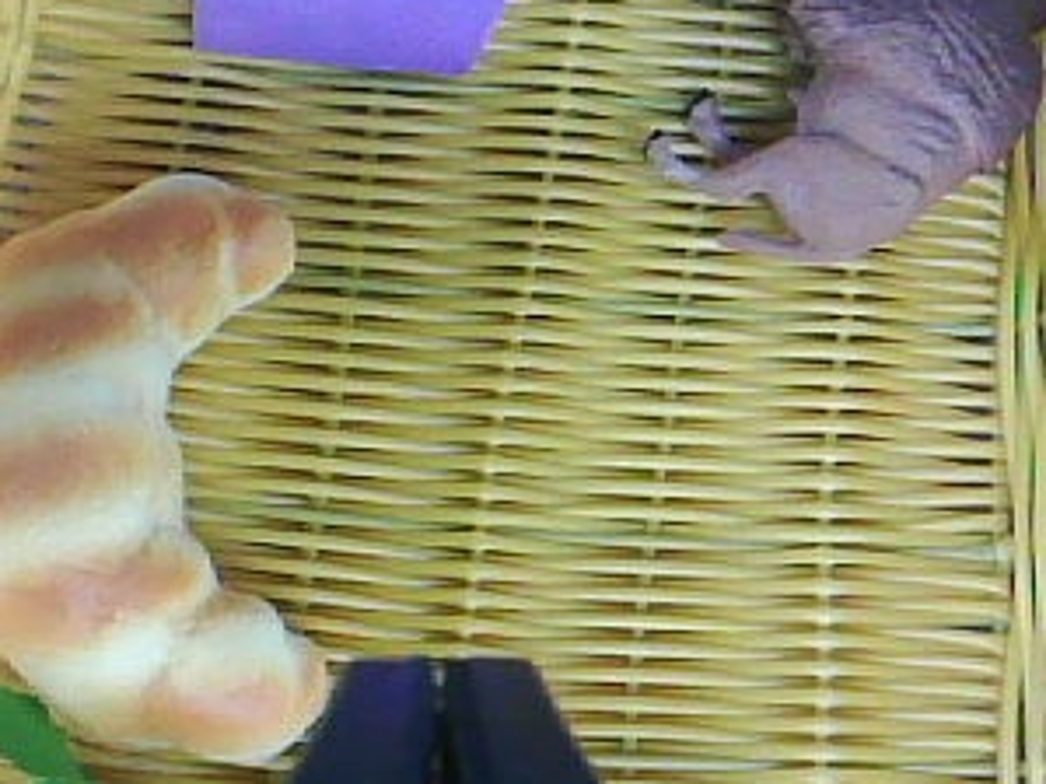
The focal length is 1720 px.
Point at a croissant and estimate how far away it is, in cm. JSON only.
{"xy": [47, 526], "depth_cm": 29.7}
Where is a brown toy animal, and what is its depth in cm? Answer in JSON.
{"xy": [918, 99], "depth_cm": 34.6}
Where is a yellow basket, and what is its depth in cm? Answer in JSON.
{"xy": [942, 579], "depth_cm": 34.8}
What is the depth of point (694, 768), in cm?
33.2
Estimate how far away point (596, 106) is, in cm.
36.9
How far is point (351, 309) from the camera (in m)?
0.35
